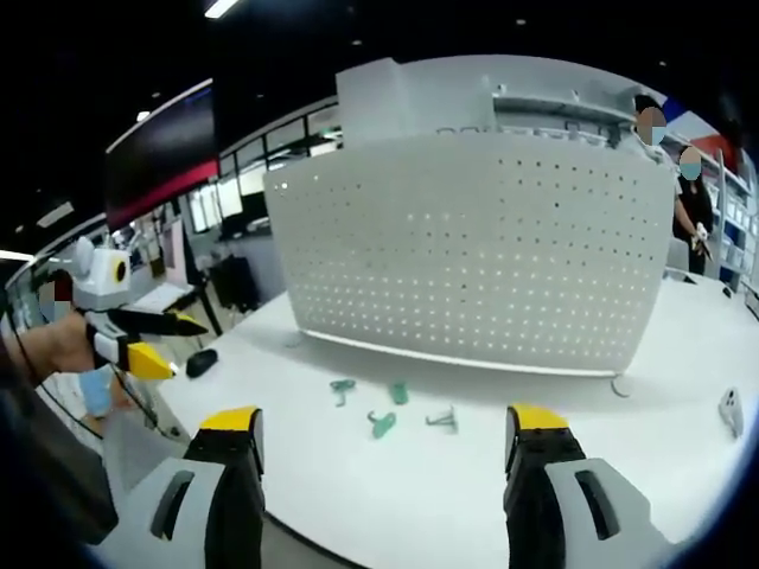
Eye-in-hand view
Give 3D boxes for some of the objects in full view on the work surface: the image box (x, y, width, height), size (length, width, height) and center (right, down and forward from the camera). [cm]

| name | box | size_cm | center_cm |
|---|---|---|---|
| green plastic hook | [368, 411, 28, 29] | [3.7, 2.4, 1.7] | [0.6, 19.7, 31.0] |

